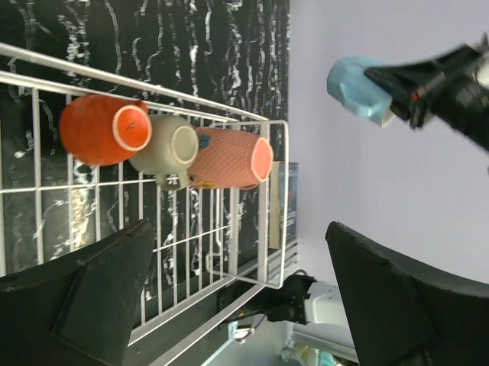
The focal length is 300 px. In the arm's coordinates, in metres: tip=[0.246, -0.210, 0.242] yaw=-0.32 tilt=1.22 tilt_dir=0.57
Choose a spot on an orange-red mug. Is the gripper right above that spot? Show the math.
Orange-red mug: at (104, 129)
Where the gripper would land: (18, 197)
Offset right in the image ≈ 0.020 m
Offset up in the image ≈ 0.057 m
Image right, in the arm's axes = (cos(yaw), sin(yaw)) = (cos(-0.32), sin(-0.32)) = (0.949, -0.315)
Image up, in the arm's axes = (-sin(yaw), cos(yaw)) = (0.315, 0.949)
Move = offset right · image right + offset up · image up = 0.020 · (0.949, -0.315) + 0.057 · (0.315, 0.949) = (0.037, 0.048) m
Goal = tip + move = (0.246, -0.210) + (0.037, 0.048) = (0.283, -0.162) m
Length of the move = √(0.037² + 0.048²) = 0.061 m
Lined up (within 0.02 m)? 0.061 ≥ 0.02, so no
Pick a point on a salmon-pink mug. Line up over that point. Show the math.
Salmon-pink mug: at (234, 159)
Where the gripper would land: (18, 197)
Offset right in the image ≈ 0.158 m
Offset up in the image ≈ 0.039 m
Image right, in the arm's axes = (cos(yaw), sin(yaw)) = (cos(-0.32), sin(-0.32)) = (0.949, -0.315)
Image up, in the arm's axes = (-sin(yaw), cos(yaw)) = (0.315, 0.949)
Move = offset right · image right + offset up · image up = 0.158 · (0.949, -0.315) + 0.039 · (0.315, 0.949) = (0.162, -0.013) m
Goal = tip + move = (0.246, -0.210) + (0.162, -0.013) = (0.408, -0.223) m
Length of the move = √(0.162² + (-0.013)²) = 0.163 m
Lined up before the move (within 0.02 m)? 0.163 ≥ 0.02, so no
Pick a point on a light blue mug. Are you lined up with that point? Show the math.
Light blue mug: at (359, 94)
Where the gripper would land: (18, 197)
Offset right in the image ≈ 0.317 m
Offset up in the image ≈ 0.136 m
Image right, in the arm's axes = (cos(yaw), sin(yaw)) = (cos(-0.32), sin(-0.32)) = (0.949, -0.315)
Image up, in the arm's axes = (-sin(yaw), cos(yaw)) = (0.315, 0.949)
Move = offset right · image right + offset up · image up = 0.317 · (0.949, -0.315) + 0.136 · (0.315, 0.949) = (0.344, 0.029) m
Goal = tip + move = (0.246, -0.210) + (0.344, 0.029) = (0.590, -0.181) m
Length of the move = √(0.344² + 0.029²) = 0.345 m
Lined up (within 0.02 m)? 0.345 ≥ 0.02, so no
